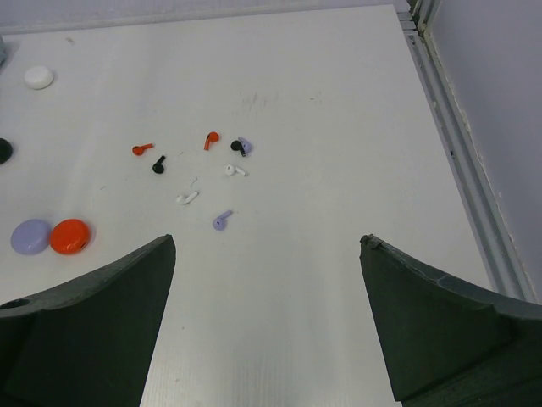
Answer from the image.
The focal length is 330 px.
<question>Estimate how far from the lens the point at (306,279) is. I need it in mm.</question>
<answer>399 mm</answer>
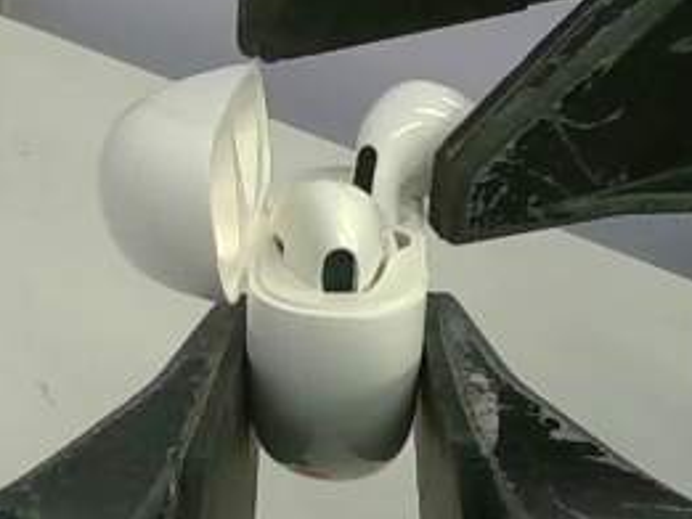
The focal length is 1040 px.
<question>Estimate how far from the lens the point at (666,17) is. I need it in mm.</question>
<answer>125 mm</answer>
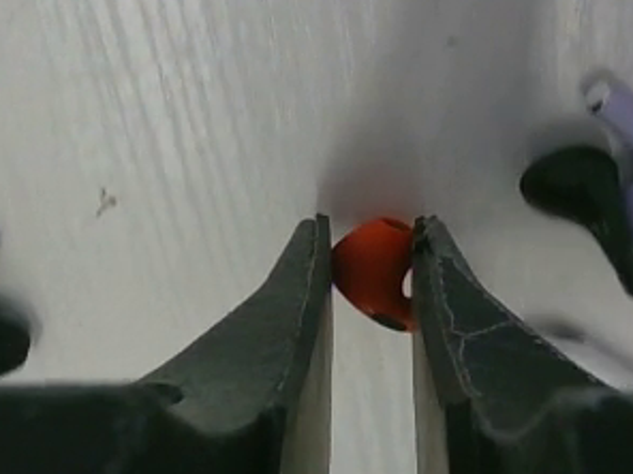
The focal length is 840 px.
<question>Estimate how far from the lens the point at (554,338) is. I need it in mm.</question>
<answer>166 mm</answer>
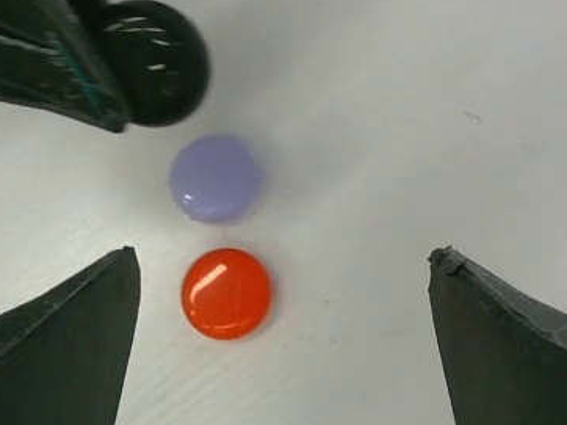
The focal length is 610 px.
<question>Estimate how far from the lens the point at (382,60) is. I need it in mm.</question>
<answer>362 mm</answer>
